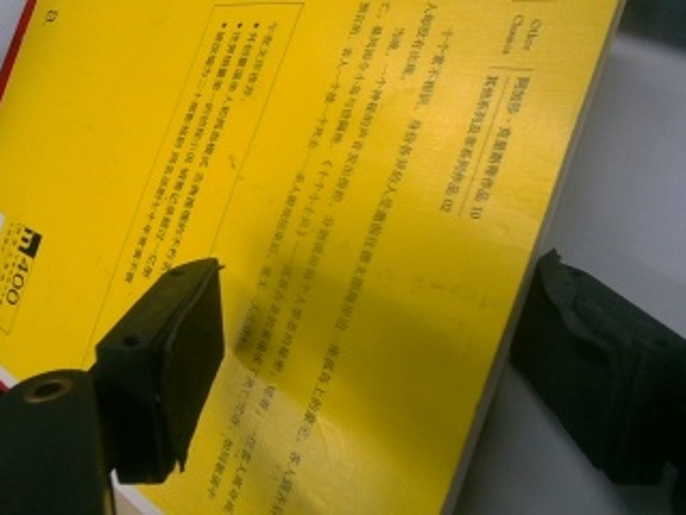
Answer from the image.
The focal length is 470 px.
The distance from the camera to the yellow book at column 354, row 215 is 9.7cm.
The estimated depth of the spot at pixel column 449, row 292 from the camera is 8.7cm.
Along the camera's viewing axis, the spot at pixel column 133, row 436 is 6.9cm out.
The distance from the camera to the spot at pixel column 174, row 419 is 7.2cm.
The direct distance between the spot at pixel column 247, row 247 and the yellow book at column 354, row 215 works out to 4.6cm.
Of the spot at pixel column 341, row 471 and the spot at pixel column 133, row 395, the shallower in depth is the spot at pixel column 133, row 395.
